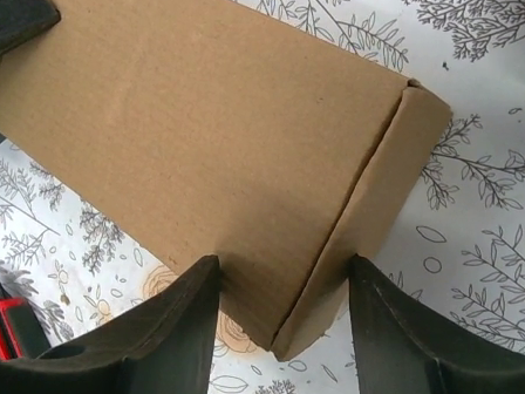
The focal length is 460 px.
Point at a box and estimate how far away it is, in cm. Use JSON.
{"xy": [227, 135], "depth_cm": 14.5}
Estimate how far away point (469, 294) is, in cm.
16.3
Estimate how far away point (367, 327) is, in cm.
11.3
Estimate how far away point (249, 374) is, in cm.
21.2
